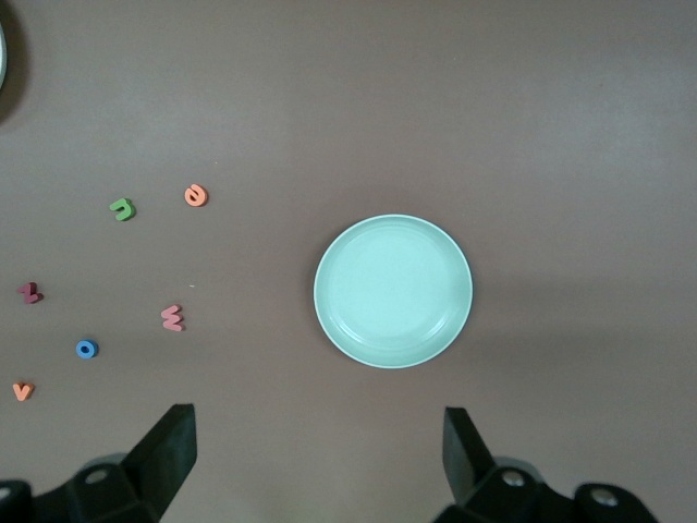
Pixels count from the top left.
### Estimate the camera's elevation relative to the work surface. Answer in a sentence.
The camera is 53.8 centimetres above the work surface.

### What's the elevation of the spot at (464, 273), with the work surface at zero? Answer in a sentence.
Measured up from the work surface, the spot at (464, 273) is at 2.3 centimetres.

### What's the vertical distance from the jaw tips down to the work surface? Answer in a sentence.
The fingertips are 38.7 centimetres off the work surface.

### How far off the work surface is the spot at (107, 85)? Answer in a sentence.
Measured up from the work surface, the spot at (107, 85) is at 0.0 centimetres.

